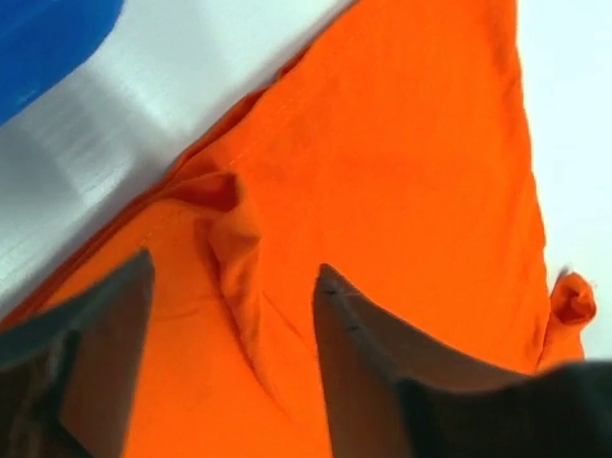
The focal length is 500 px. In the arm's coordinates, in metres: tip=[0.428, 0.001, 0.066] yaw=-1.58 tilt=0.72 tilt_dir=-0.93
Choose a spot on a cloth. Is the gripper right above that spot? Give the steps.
Cloth: pixel (379, 164)
Spot straight below the gripper: (164, 221)
Offset right in the image ≈ 0.111 m
Offset up in the image ≈ -0.003 m
Image right, in the arm's axes = (cos(yaw), sin(yaw)) = (cos(-1.58), sin(-1.58)) = (-0.009, -1.000)
Image up, in the arm's axes = (-sin(yaw), cos(yaw)) = (1.000, -0.009)
Move = offset right × image right + offset up × image up = 0.111 × (-0.009, -1.000) + (-0.003) × (1.000, -0.009) = (-0.004, -0.111) m
Target = tip + move = (0.428, 0.001) + (-0.004, -0.111) = (0.424, -0.110) m
Length of the move = √((-0.004)² + (-0.111)²) = 0.111 m
Lined up (within 0.02 m)? 0.111 ≥ 0.02, so no
